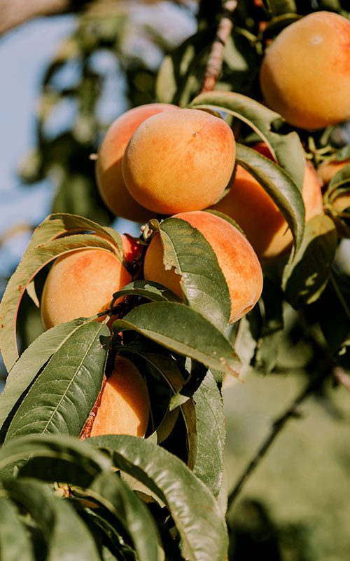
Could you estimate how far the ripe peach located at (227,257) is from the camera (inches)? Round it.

about 21 inches

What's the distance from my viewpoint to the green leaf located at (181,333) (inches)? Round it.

about 18 inches

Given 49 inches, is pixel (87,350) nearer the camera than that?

yep

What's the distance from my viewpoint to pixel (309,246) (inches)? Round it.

about 26 inches

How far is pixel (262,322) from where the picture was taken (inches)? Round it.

about 30 inches

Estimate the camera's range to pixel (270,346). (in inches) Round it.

about 30 inches

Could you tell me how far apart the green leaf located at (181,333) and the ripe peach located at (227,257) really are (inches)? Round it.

about 3 inches

